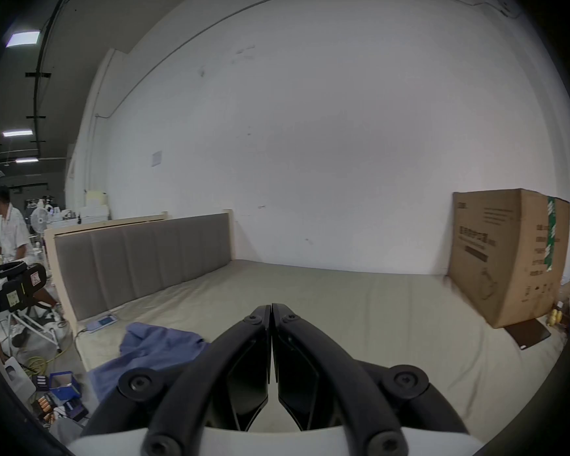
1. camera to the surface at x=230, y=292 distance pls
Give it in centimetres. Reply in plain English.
Somewhere near 83.0 cm.
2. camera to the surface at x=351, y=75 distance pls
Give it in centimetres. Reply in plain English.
Somewhere near 90.3 cm.
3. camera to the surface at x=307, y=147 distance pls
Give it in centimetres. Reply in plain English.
Somewhere near 109.7 cm.
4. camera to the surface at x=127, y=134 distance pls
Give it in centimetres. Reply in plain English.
Somewhere near 194.6 cm.
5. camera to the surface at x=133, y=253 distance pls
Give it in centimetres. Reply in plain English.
Somewhere near 64.9 cm.
